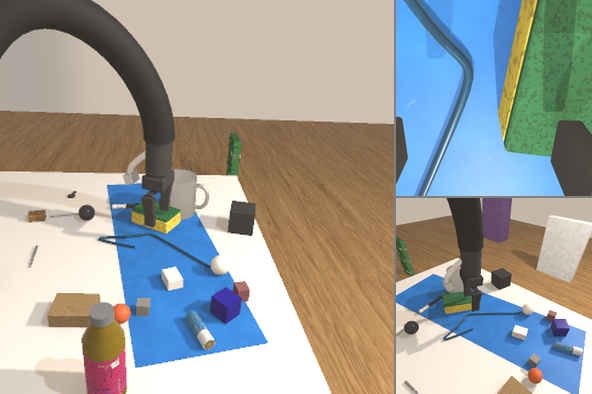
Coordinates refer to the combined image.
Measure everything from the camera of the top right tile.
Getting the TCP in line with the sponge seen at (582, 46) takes 4.5 centimetres to the right and 4.0 centimetres up.
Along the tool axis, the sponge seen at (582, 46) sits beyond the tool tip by 1.5 centimetres.
